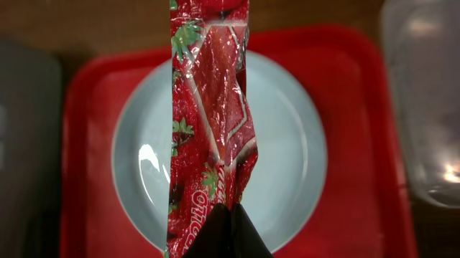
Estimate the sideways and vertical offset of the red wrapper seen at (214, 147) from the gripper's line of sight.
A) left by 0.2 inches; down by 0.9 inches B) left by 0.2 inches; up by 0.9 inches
B
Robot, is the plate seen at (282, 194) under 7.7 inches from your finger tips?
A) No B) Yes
B
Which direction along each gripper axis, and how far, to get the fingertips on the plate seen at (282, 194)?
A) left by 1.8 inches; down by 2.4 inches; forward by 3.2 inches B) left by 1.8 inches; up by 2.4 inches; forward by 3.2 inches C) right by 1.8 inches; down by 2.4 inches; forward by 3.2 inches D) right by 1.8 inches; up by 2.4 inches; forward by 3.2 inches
C
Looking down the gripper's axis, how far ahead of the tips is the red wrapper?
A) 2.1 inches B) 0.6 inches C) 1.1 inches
B
